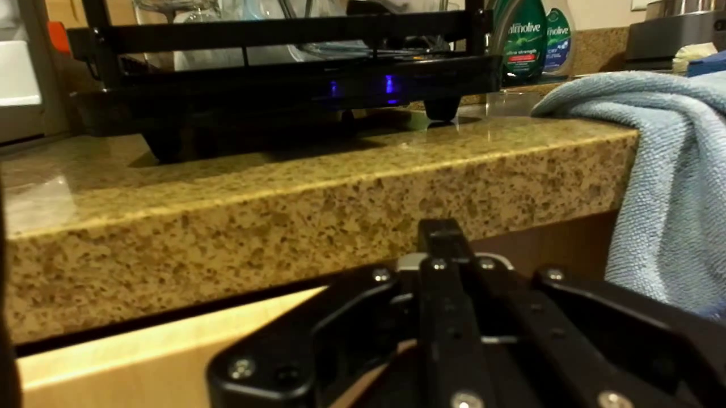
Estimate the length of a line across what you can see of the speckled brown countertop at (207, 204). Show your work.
Real span ≈ 28.3 cm
Endpoints: (8, 250), (578, 120)
Apparent span = √((578 - 8)² + (250 - 120)²) = 585 px
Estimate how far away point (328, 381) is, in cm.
10.0
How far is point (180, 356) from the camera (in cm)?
13.8
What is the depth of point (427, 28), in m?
0.286
